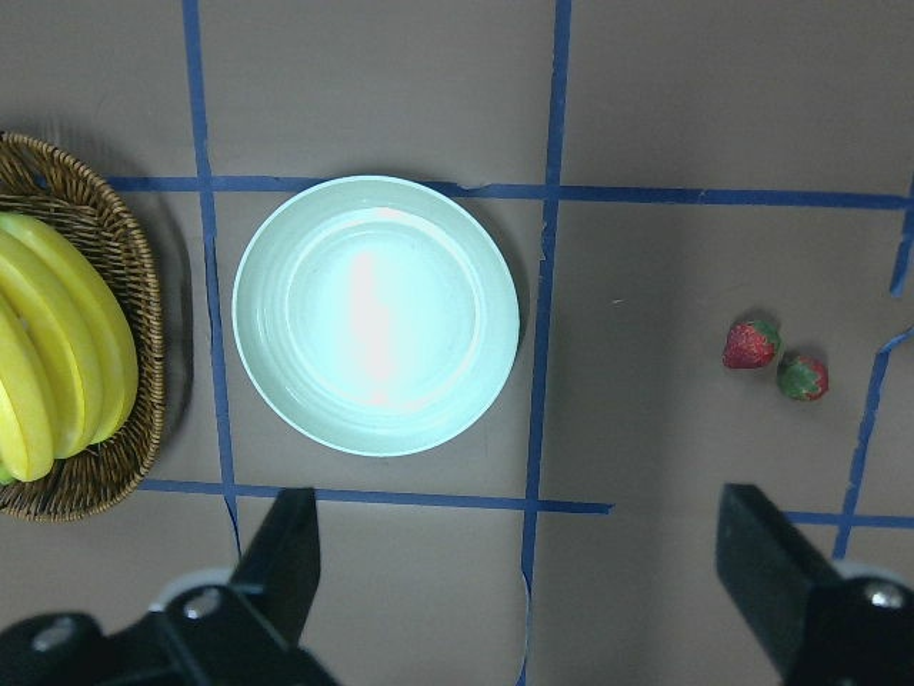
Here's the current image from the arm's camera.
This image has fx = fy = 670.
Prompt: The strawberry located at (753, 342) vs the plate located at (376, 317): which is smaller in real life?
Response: the strawberry

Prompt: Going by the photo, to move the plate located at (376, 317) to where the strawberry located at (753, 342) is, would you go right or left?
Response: right

